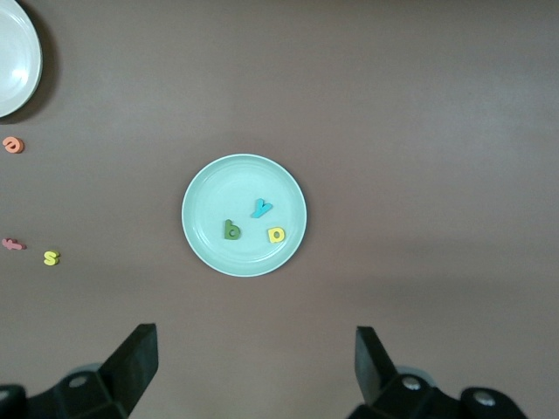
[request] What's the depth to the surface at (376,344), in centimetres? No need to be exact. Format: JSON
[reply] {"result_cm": 13}
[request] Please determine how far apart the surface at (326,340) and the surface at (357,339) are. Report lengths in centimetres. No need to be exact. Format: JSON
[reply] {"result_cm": 49}
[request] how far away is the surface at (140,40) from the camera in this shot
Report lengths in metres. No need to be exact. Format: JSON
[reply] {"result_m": 0.52}
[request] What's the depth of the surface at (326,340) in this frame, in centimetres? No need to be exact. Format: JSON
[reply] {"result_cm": 59}
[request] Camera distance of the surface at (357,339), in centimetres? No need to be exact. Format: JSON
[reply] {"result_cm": 14}
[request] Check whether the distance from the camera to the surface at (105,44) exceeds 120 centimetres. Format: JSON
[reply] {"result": false}
